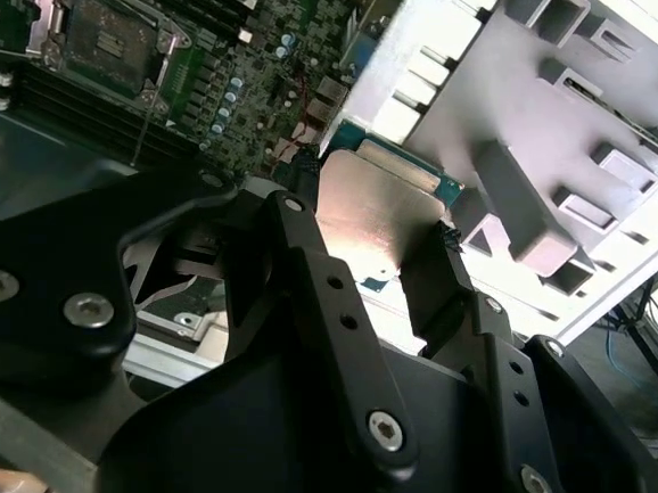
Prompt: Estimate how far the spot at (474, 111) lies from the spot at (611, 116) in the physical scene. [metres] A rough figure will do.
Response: Roughly 0.11 metres.

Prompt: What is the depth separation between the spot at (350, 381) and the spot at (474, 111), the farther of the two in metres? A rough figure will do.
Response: Roughly 0.29 metres farther from the camera.

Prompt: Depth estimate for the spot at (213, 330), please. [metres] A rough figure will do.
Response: 0.28 metres from the camera.

